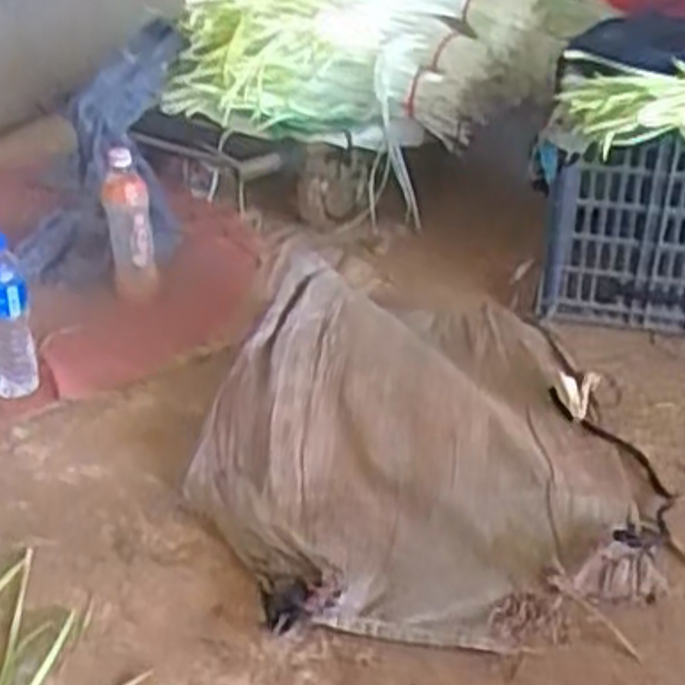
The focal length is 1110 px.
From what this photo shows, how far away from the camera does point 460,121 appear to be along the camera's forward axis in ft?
6.297

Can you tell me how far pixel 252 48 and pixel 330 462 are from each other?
81.5cm

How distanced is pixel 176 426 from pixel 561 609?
0.539m

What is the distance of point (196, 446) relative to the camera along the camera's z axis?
1307mm

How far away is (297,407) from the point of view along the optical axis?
131.3cm

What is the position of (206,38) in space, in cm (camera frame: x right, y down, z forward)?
(-21.3, -47.6, 180.2)

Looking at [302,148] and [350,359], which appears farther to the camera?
[302,148]

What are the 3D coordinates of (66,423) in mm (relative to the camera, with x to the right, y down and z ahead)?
(-341, 101, 1378)

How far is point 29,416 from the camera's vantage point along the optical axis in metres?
1.390

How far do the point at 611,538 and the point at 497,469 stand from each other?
164mm

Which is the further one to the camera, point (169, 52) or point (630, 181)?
point (169, 52)

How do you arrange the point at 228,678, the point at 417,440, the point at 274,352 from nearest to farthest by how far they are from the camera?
the point at 228,678
the point at 417,440
the point at 274,352

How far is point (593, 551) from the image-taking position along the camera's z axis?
1.119 meters

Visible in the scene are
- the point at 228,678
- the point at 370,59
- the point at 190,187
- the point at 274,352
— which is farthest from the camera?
the point at 190,187

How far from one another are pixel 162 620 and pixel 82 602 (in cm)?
9.3

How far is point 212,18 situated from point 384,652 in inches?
43.67

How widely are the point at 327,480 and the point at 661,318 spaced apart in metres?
0.635

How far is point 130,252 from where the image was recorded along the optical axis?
1675 millimetres

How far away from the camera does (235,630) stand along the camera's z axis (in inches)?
41.75

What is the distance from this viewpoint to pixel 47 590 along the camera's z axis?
1118 mm

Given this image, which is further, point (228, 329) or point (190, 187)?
point (190, 187)

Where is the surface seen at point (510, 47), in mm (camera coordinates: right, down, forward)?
(267, -466, 1797)

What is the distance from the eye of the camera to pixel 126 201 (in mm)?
1652
